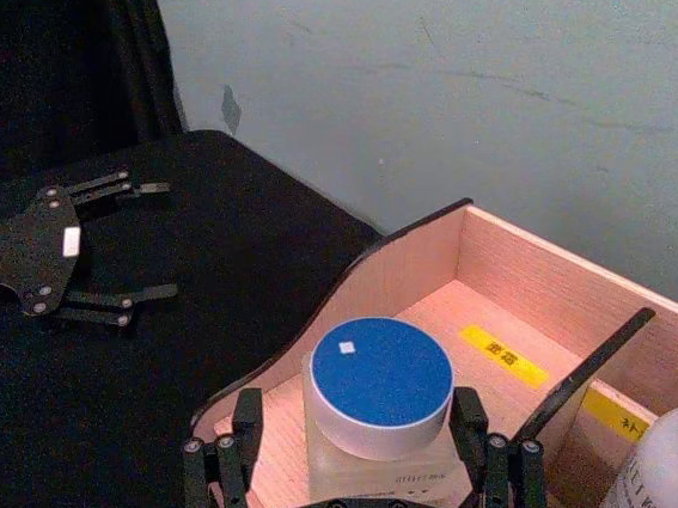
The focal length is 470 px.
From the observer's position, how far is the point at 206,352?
14.70 inches

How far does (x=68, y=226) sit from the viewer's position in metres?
0.270

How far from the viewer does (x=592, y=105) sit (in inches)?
10.95

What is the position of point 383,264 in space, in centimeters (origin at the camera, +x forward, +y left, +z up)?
(24.9, -2.3, -0.6)

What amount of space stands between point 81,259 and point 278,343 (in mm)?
164

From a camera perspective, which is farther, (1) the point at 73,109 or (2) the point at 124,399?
(1) the point at 73,109

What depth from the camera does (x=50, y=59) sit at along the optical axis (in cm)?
73.3

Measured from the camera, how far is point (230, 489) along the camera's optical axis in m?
0.121

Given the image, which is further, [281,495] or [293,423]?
[293,423]

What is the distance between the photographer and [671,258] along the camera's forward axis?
0.277 m

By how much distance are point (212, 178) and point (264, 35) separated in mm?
192

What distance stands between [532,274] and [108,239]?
443mm

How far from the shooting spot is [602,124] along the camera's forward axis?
0.915 ft

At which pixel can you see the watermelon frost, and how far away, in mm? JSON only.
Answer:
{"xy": [380, 404], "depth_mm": 144}

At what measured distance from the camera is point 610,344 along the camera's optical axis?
0.623 ft

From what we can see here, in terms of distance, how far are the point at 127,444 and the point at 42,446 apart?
0.191ft

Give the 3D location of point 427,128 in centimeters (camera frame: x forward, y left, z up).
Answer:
(39.6, -7.4, 10.6)

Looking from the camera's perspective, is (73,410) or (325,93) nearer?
(73,410)
